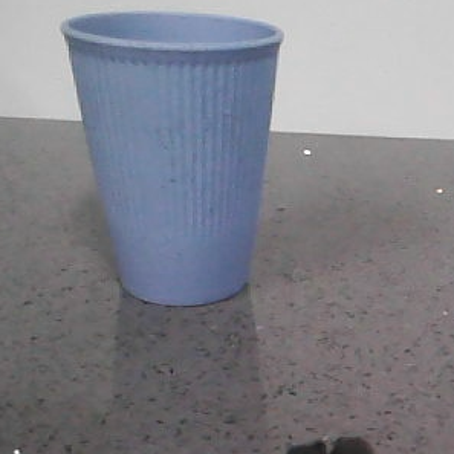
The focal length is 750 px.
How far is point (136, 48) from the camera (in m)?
0.255
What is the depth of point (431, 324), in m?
0.313
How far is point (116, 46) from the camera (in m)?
0.256
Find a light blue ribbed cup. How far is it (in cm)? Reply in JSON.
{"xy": [175, 150], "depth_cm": 27.4}
